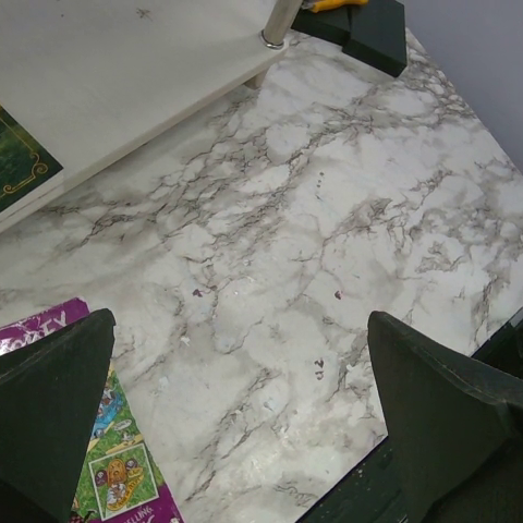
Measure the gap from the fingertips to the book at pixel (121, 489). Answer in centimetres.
21.2
